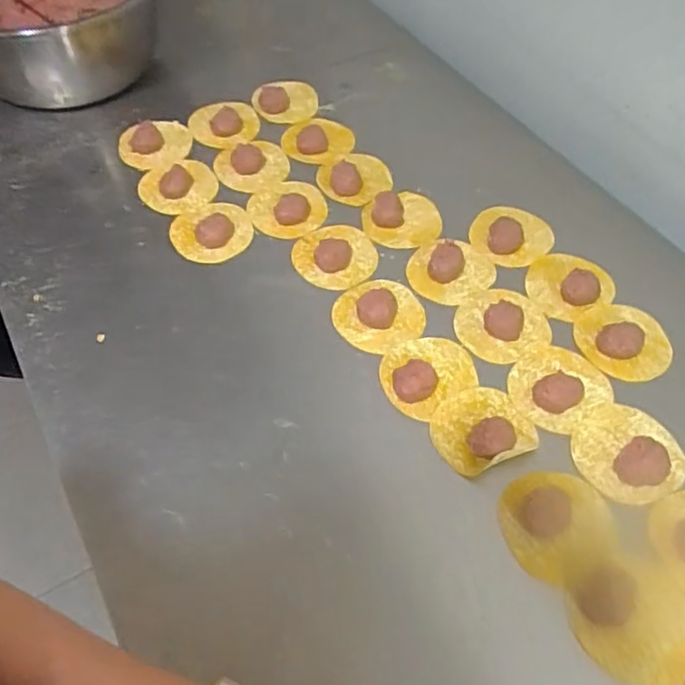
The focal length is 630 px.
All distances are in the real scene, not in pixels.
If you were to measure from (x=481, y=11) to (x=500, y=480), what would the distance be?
986mm

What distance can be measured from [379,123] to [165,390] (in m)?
0.45

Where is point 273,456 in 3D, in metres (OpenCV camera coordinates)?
(-0.056, 0.092, 0.510)

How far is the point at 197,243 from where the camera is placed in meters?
0.64

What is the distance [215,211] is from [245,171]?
73 mm

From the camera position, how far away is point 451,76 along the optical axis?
806 millimetres

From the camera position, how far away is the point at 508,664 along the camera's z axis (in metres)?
0.42

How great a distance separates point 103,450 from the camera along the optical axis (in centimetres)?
50.5

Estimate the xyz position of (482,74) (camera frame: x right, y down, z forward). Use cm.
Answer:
(31.0, -59.4, 139.8)

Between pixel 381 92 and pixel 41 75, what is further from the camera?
pixel 381 92

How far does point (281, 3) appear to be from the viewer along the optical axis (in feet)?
2.94

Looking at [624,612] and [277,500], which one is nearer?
[624,612]

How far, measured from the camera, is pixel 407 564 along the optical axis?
18.17 inches

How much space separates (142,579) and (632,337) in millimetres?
447

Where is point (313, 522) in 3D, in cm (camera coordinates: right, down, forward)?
(-2.2, 13.6, 47.8)

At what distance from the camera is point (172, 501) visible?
18.98 inches

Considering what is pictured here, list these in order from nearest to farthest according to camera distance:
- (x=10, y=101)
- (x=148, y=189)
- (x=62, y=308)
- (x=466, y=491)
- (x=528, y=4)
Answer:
1. (x=466, y=491)
2. (x=62, y=308)
3. (x=148, y=189)
4. (x=10, y=101)
5. (x=528, y=4)

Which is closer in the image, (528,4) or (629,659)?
(629,659)

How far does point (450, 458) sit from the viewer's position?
502 millimetres

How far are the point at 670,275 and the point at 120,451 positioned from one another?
54.8 cm

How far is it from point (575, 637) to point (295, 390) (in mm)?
282

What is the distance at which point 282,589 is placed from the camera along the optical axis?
45.0 cm

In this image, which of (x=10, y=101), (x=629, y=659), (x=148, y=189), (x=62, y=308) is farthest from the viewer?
(x=10, y=101)
